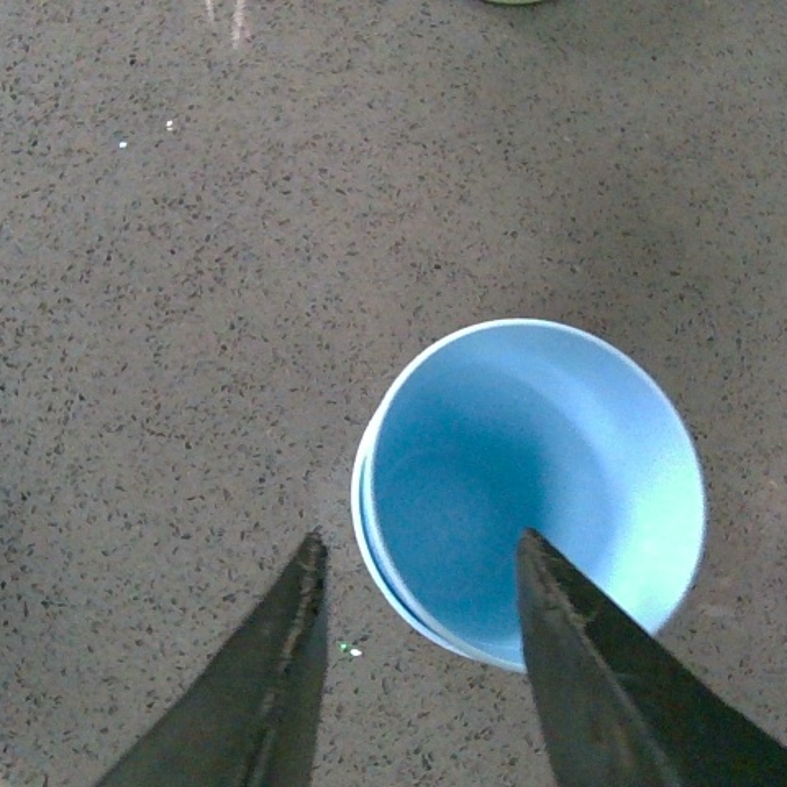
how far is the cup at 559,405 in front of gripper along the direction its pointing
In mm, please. about 76 mm
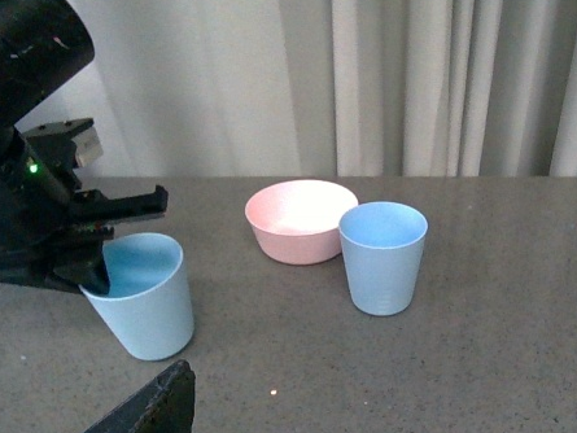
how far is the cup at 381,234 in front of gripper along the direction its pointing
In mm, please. about 355 mm
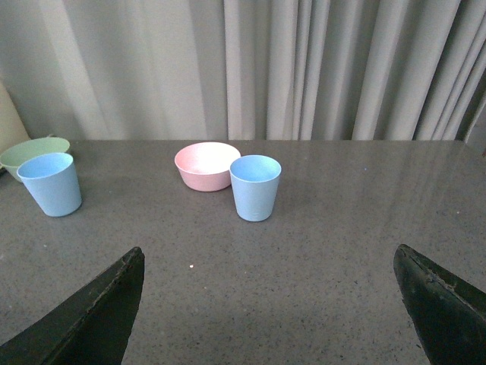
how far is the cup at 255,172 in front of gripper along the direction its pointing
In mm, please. about 355 mm
